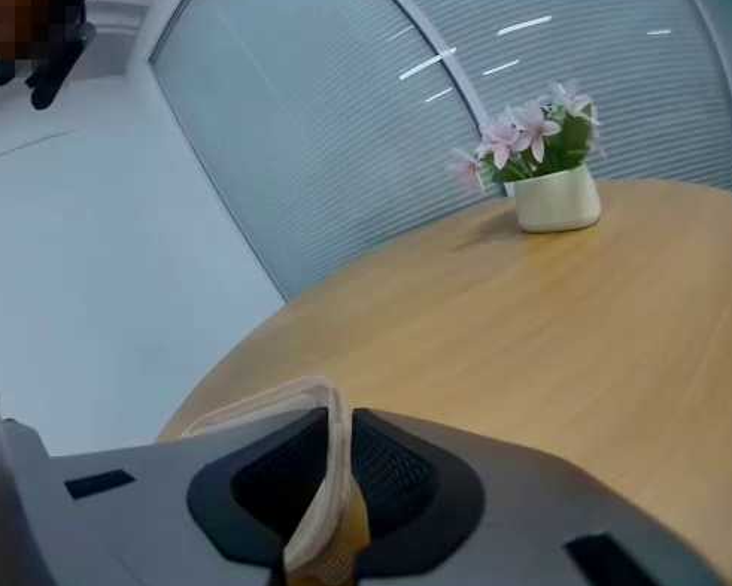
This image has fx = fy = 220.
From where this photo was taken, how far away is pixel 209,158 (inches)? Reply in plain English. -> Seen from the camera, pixel 209,158 lies at a depth of 32.0 inches.
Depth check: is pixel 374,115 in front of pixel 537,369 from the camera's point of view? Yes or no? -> no
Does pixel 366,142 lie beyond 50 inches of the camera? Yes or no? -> no
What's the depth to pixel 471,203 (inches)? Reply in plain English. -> The range from the camera to pixel 471,203 is 25.0 inches.
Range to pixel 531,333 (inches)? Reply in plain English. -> In camera coordinates, pixel 531,333 has a depth of 5.5 inches.
